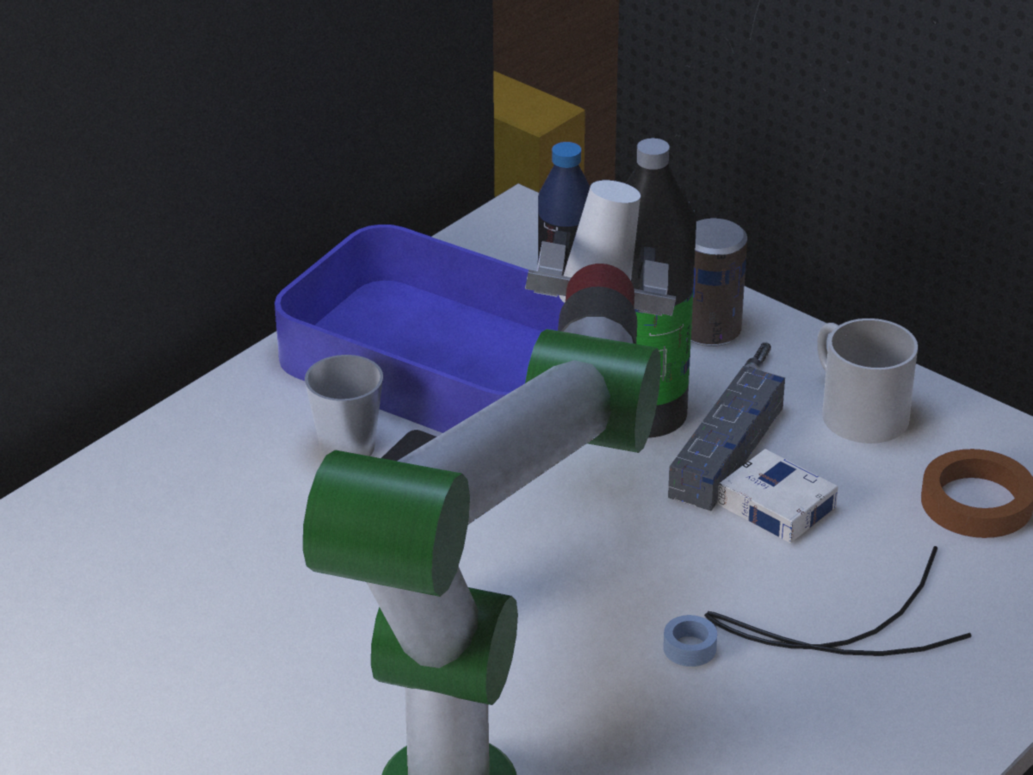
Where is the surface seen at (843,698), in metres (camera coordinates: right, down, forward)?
(0.286, 0.273, 2.161)

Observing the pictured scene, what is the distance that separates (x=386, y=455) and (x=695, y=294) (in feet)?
1.233

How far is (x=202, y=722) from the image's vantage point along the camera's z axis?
84.21 inches

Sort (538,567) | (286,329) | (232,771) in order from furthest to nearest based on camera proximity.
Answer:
1. (286,329)
2. (538,567)
3. (232,771)

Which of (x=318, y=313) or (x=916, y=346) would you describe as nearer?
(x=916, y=346)

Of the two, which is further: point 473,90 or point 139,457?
point 473,90

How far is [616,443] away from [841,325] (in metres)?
0.537

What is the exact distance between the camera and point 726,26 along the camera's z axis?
2.793m

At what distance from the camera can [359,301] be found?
104.52 inches

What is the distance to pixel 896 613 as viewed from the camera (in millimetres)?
2244

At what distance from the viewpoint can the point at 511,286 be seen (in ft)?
8.524

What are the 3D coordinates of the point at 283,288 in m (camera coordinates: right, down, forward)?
(-0.241, -0.102, 2.553)

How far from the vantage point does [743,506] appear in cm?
235.4

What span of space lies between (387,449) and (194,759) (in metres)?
0.457

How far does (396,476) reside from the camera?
1701 millimetres

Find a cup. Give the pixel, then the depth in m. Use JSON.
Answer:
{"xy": [345, 402], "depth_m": 2.373}

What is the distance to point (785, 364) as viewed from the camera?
2565 mm

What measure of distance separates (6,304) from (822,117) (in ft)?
3.113
